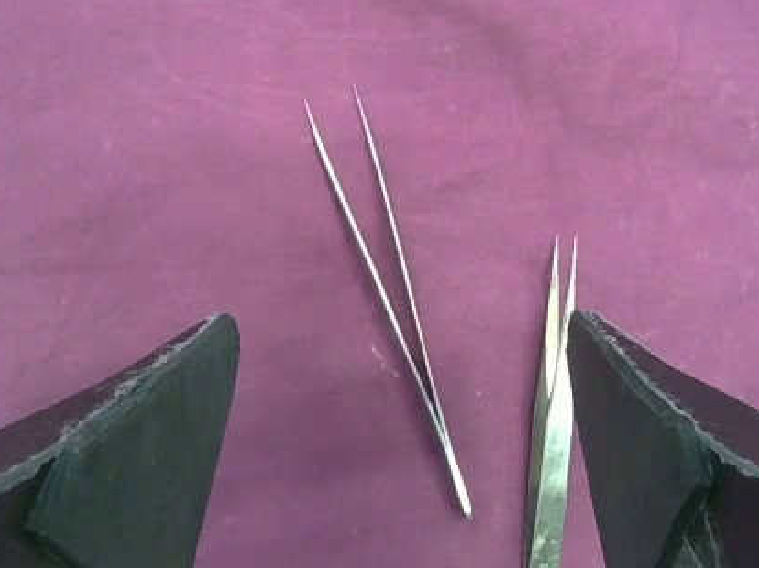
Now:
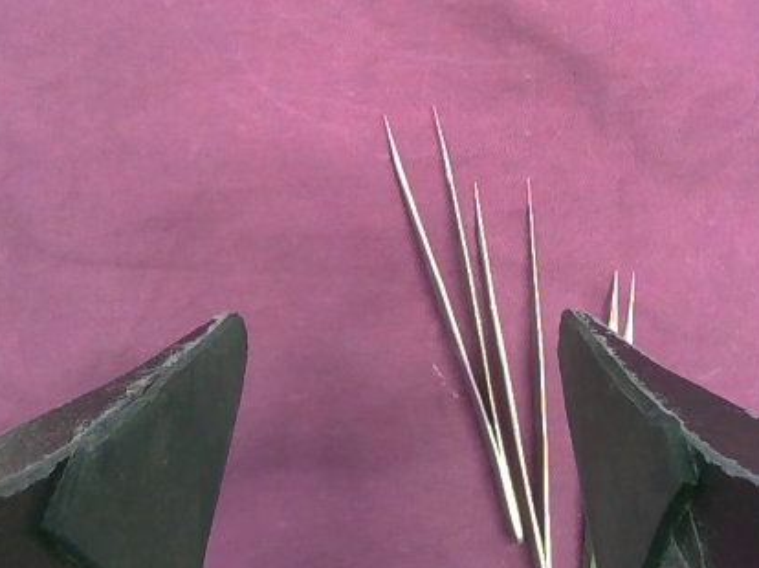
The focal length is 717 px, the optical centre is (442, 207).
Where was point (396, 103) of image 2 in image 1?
[315, 85]
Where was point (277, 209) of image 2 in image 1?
[199, 202]
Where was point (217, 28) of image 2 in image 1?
[121, 19]
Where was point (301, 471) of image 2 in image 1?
[243, 465]
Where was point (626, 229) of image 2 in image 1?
[557, 197]
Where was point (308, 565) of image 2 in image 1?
[258, 557]
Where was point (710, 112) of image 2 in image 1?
[634, 74]
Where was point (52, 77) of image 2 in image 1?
out of view
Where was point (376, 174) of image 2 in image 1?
[299, 159]
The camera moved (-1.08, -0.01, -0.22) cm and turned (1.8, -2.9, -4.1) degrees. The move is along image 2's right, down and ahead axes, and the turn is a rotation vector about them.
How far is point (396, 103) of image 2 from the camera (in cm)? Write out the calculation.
Same point in image 1: (315, 85)
Lens distortion: small
Corrected for the turn = (315, 85) rotated by (-1.8, 2.9, 4.1) degrees = (361, 101)
Shift in x = 361 − 396 = -35 px
Pixels from centre = 361 − 442 = -81 px
Depth = (focal length × move right − pixels from centre × move ahead) ÷ shift = (717 × (-1.08) − (-81) × (-0.22)) ÷ (-35) = (-774.36 − 17.82) ÷ (-35) = -792.18 ÷ (-35) = 22.6 cm
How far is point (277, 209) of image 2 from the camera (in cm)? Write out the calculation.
Same point in image 1: (199, 202)
Lens distortion: small
Corrected for the turn = (199, 202) rotated by (-1.8, 2.9, 4.1) degrees = (239, 209)
Shift in x = 239 − 277 = -38 px
Pixels from centre = 239 − 442 = -203 px
Depth = (focal length × move right − pixels from centre × move ahead) ÷ shift = (717 × (-1.08) − (-203) × (-0.22)) ÷ (-38) = (-774.36 − 44.66) ÷ (-38) = -819.02 ÷ (-38) = 21.6 cm
